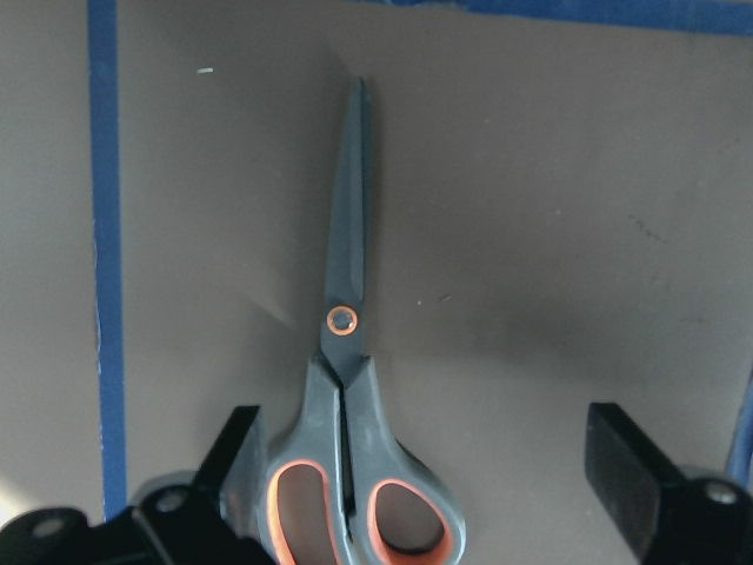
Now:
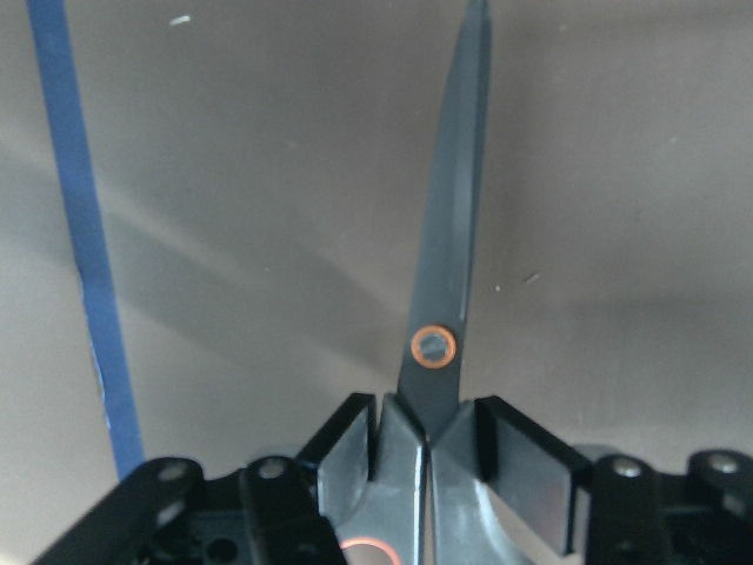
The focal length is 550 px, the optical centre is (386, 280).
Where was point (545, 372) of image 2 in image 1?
[446, 371]
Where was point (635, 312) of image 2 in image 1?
[517, 335]
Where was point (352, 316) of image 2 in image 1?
[306, 310]
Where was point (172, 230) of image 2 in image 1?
[175, 225]
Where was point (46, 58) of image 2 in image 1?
[95, 80]
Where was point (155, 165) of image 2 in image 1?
[169, 174]
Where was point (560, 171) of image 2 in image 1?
[474, 224]
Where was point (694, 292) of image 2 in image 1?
[561, 326]
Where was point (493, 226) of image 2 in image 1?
[420, 257]
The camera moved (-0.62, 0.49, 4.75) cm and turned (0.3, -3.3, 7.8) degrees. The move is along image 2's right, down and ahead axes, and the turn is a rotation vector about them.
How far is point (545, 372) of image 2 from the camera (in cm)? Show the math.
In image 1: (446, 371)
Lens distortion: small
Corrected for the turn = (446, 371) rotated by (-0.3, 3.3, -7.8) degrees = (490, 364)
Disparity in x = 490 - 545 = -55 px
Pixels from centre = 490 - 386 = 104 px
Depth = (focal length * move right - pixels from centre * move ahead) / disparity = (550 * (-0.62) - 104 * 4.75) / (-55) = (-341 - 494) / (-55) = -835 / (-55) = 15.2 cm
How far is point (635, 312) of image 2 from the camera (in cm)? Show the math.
In image 1: (517, 335)
Lens distortion: small
Corrected for the turn = (517, 335) rotated by (-0.3, 3.3, -7.8) degrees = (558, 318)
Disparity in x = 558 - 635 = -77 px
Pixels from centre = 558 - 386 = 172 px
Depth = (focal length * move right - pixels from centre * move ahead) / disparity = (550 * (-0.62) - 172 * 4.75) / (-77) = (-341 - 817) / (-77) = -1158 / (-77) = 15.0 cm
